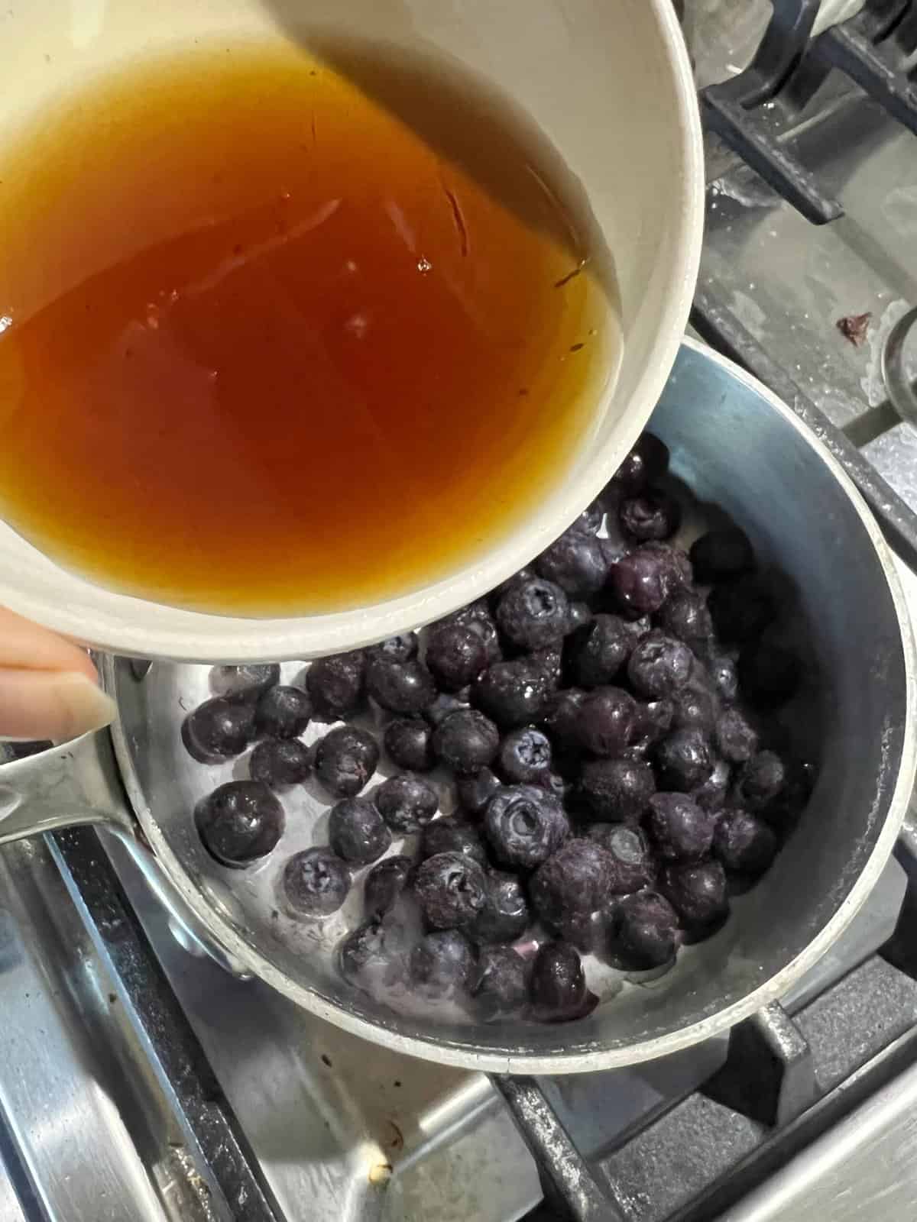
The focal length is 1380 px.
what is distance of the blueberry at (x=574, y=881) to the camera
A) 15.0 centimeters
B) 41.5 centimeters
C) 25.0 centimeters
C) 25.0 centimeters
From the camera's point of view, is the spot at (x=722, y=110) or the spot at (x=581, y=21) farther away?
A) the spot at (x=722, y=110)
B) the spot at (x=581, y=21)
A) the spot at (x=722, y=110)
Give me the range from the camera to the spot at (x=58, y=921).
A) 39.2 centimeters
B) 15.5 centimeters
C) 24.7 centimeters
D) 9.8 centimeters
C) 24.7 centimeters
distance from camera to the spot at (x=808, y=283)?
A) 31.7 centimeters
B) 18.1 centimeters
C) 55.6 centimeters
D) 10.3 centimeters
A) 31.7 centimeters
Judging from the image, how far is the spot at (x=808, y=283) from the blueberry at (x=574, y=881)?
A) 7.5 centimeters
B) 15.3 centimeters
B) 15.3 centimeters
How far off is the spot at (x=722, y=110) from the spot at (x=581, y=21)?
A) 4.2 centimeters
B) 10.6 centimeters
C) 6.6 centimeters
B) 10.6 centimeters
